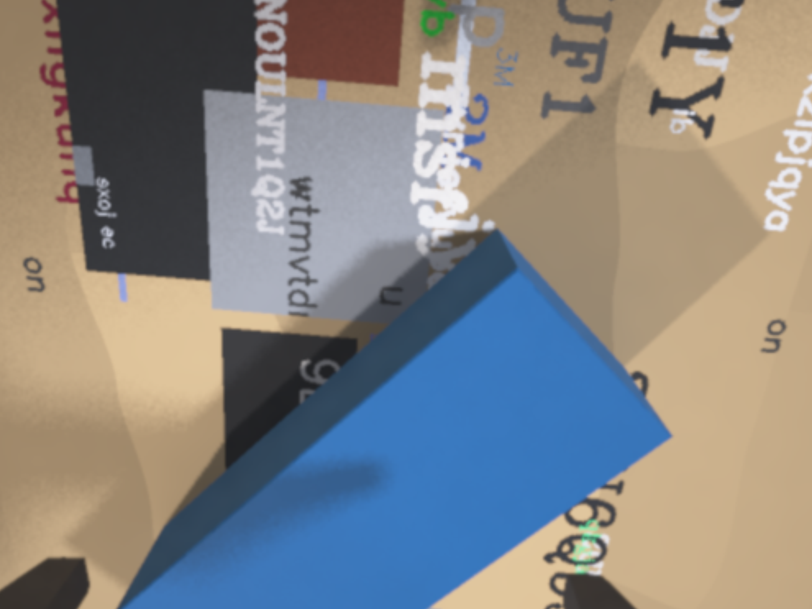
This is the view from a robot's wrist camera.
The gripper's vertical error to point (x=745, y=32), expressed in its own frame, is 0.07 meters up.
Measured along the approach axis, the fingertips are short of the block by 0.03 meters.
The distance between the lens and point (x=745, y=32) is 0.12 meters.
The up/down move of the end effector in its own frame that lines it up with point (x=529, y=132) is 0.05 meters up.
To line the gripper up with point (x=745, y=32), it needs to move 0.07 meters to the right.
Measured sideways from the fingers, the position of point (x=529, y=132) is 0.03 meters to the right.
